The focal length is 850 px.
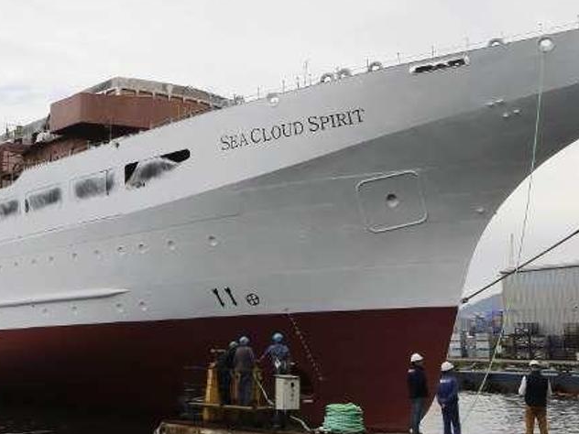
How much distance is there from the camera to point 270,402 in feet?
47.4

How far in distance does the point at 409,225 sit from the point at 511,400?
25.4 m

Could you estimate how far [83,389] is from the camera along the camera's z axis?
19629 mm

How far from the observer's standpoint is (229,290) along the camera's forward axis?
17.4m

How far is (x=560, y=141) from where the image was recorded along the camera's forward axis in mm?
15974

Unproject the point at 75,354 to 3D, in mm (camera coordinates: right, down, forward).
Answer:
(-4962, 3210, 19217)

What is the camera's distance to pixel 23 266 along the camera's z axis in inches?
813

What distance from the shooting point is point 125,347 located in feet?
60.4

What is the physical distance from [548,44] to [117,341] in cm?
1053

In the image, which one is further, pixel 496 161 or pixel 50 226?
pixel 50 226

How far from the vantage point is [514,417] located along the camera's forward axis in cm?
3133

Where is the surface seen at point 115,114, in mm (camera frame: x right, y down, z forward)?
(-4558, -2695, 21915)

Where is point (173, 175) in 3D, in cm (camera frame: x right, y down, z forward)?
(-250, -90, 1814)

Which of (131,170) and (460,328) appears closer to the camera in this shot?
(131,170)

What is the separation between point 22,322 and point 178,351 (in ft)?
16.0

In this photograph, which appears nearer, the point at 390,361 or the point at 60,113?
the point at 390,361

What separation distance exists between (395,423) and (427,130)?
582 cm

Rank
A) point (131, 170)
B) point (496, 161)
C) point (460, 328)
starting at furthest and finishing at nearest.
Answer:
point (460, 328), point (131, 170), point (496, 161)

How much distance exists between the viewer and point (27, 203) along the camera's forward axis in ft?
70.0

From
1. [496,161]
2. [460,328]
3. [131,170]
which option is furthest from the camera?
[460,328]

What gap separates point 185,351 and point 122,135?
282 inches

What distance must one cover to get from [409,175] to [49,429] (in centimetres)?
978

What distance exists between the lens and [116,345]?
18512 millimetres
